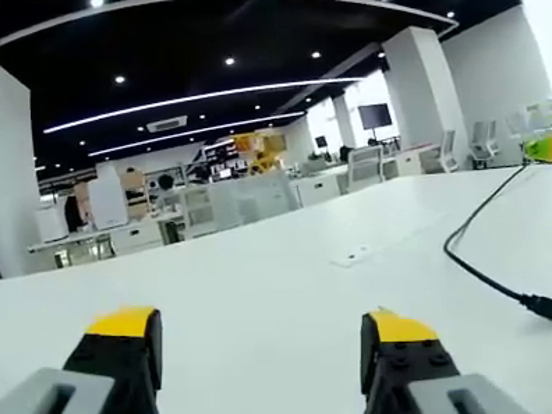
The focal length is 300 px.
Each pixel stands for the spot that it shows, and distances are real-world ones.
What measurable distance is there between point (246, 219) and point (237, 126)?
414.6cm

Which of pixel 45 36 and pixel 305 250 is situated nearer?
pixel 305 250

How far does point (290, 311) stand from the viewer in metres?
0.35

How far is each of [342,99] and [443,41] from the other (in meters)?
2.48

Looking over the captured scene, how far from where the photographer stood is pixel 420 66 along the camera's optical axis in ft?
11.91

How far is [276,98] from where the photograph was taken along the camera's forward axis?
5257mm

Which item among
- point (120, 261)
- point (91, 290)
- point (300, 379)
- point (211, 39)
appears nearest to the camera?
point (300, 379)

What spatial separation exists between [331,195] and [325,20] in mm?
2577

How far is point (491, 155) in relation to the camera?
10.858 feet

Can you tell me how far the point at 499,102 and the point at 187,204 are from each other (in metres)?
5.13

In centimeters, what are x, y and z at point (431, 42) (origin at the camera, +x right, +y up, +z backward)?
(252.0, 247.5, -363.0)

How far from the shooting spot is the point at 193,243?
905mm

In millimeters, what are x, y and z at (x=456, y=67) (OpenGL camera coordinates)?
(3495, 2485, -4346)

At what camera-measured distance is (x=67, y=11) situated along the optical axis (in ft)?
5.95

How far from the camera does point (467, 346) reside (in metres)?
0.19

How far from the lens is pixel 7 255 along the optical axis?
1.63 meters

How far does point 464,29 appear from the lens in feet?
12.65

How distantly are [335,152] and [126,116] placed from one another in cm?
385.4

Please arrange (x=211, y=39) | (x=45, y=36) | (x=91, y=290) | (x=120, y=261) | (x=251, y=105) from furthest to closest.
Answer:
1. (x=251, y=105)
2. (x=211, y=39)
3. (x=45, y=36)
4. (x=120, y=261)
5. (x=91, y=290)

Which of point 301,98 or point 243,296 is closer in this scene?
point 243,296

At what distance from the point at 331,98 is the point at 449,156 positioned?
9.505 ft

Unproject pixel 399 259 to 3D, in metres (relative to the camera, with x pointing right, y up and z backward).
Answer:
(0.187, -0.083, -0.415)

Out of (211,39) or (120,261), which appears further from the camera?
(211,39)
